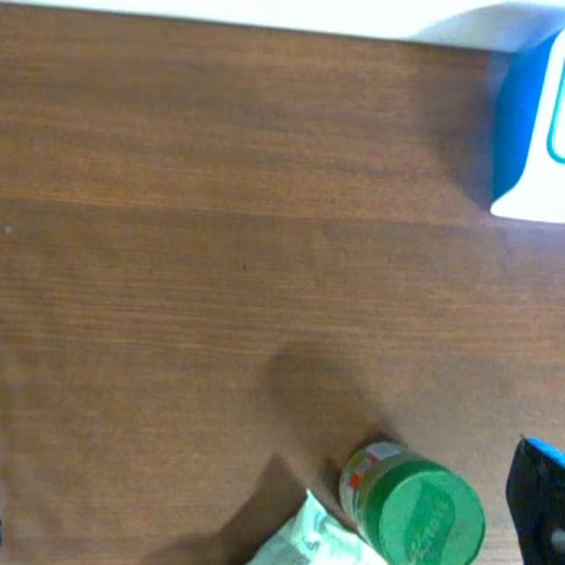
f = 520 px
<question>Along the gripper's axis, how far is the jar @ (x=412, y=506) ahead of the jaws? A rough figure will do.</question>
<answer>Estimated 15 centimetres.</answer>
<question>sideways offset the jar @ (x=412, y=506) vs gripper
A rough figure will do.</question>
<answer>Should be 9 centimetres right.</answer>
